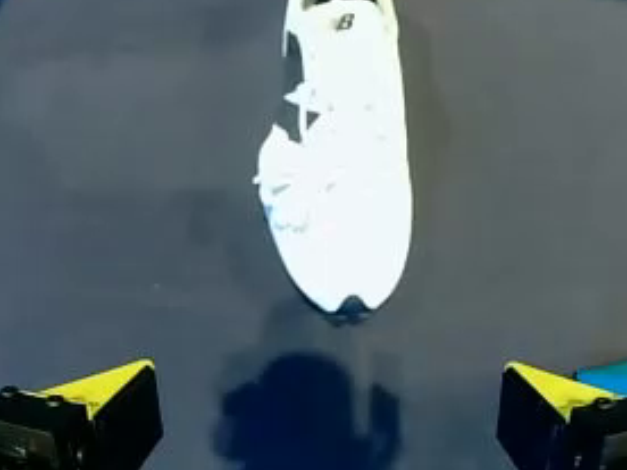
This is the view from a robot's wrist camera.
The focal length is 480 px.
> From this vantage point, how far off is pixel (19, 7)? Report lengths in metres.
0.411 m
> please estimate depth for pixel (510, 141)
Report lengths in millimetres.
382 mm
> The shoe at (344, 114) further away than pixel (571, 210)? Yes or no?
no
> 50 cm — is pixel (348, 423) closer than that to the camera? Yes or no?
yes
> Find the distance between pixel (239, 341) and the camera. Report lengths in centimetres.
34.9 cm
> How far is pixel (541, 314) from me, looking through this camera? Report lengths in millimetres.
354 mm
